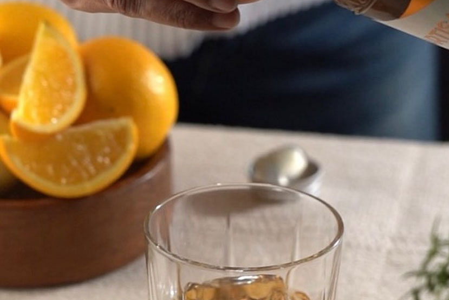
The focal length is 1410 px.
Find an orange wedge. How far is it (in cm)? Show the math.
Pixel: (50, 85)
Endpoints: (39, 133), (60, 33)
Size in the image = √((60 − 39)² + (133 − 33)²) = 102 px
Actual size ≈ 5.9 cm
Depth = focal length × actual size / size in the image = 1410 × 5.9 / 102 = 81.6 cm
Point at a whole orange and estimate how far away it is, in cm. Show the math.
Pixel: (129, 88)
Endpoints: (91, 39), (166, 135)
Size in the image = √((166 − 91)² + (135 − 39)²) = 122 px
Actual size ≈ 7.2 cm
Depth = focal length × actual size / size in the image = 1410 × 7.2 / 122 = 83.2 cm
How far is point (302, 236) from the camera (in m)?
0.745
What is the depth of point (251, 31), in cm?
115.0
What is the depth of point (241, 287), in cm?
67.3
